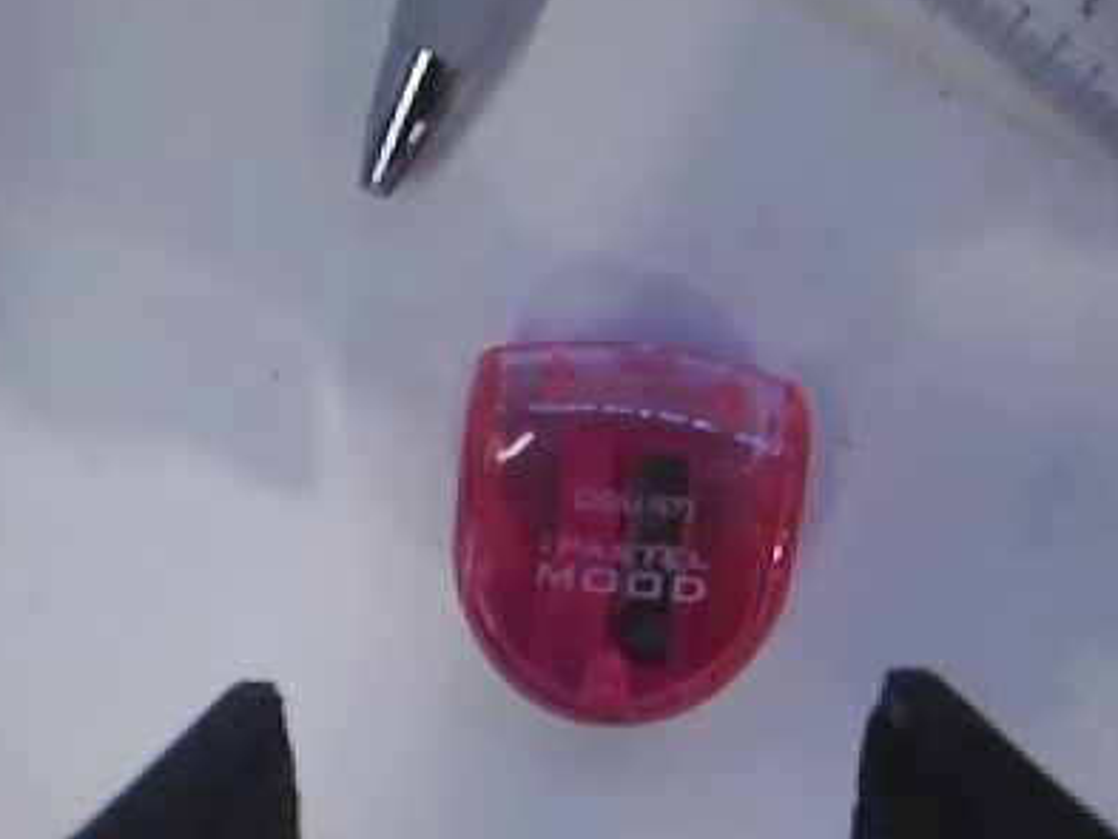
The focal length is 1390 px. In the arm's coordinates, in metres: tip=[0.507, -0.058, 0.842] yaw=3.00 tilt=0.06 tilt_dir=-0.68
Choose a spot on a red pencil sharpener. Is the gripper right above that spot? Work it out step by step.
Red pencil sharpener: at (635, 476)
Spot straight below the gripper: (575, 570)
Error right in the picture ≈ 0.006 m
Error up in the picture ≈ 0.009 m
Picture right, in the arm's axes = (cos(yaw), sin(yaw)) = (cos(3.00), sin(3.00)) = (-0.990, 0.141)
Picture up, in the arm's axes = (-sin(yaw), cos(yaw)) = (-0.141, -0.990)
Move = error right × picture right + error up × picture up = 0.006 × (-0.990, 0.141) + 0.009 × (-0.141, -0.990) = (-0.007, -0.008) m
Goal = tip + move = (0.507, -0.058) + (-0.007, -0.008) = (0.500, -0.066) m
Distance to move = √((-0.007)² + (-0.008)²) = 0.011 m
Lined up (within 0.02 m)? 0.011 < 0.02, so yes
